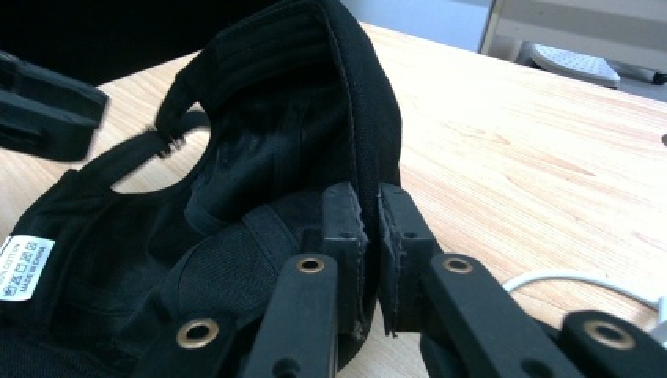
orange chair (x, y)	not in frame
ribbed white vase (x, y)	not visible
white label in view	true
